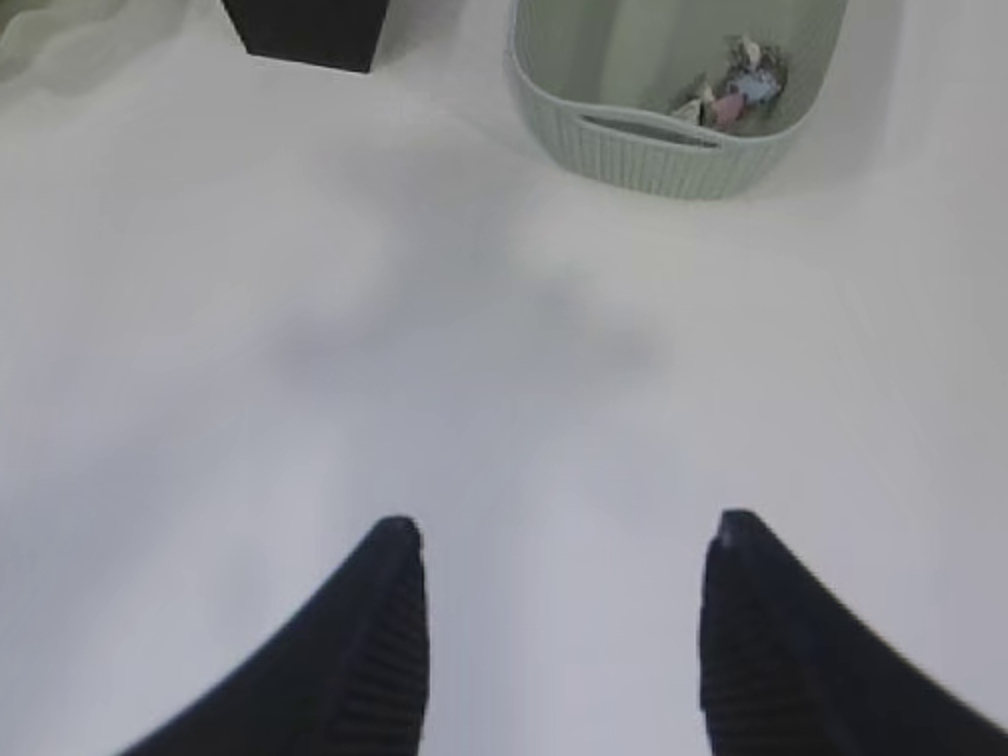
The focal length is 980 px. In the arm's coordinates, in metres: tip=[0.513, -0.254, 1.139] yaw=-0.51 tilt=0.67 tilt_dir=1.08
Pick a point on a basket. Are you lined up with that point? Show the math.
Basket: pixel (617, 135)
Where the gripper would land if lowered straight down: (559, 566)
Offset right in the picture ≈ 0.028 m
Offset up in the picture ≈ 0.196 m
Picture right, in the arm's axes = (cos(yaw), sin(yaw)) = (cos(-0.51), sin(-0.51)) = (0.873, -0.488)
Picture up, in the arm's axes = (-sin(yaw), cos(yaw)) = (0.488, 0.873)
Move = offset right × picture right + offset up × picture up = 0.028 × (0.873, -0.488) + 0.196 × (0.488, 0.873) = (0.120, 0.157) m
New position = tip + move = (0.513, -0.254) + (0.120, 0.157) = (0.633, -0.097) m
Distance to move = √(0.120² + 0.157²) = 0.198 m
Lined up (within 0.02 m)? 0.198 ≥ 0.02, so no
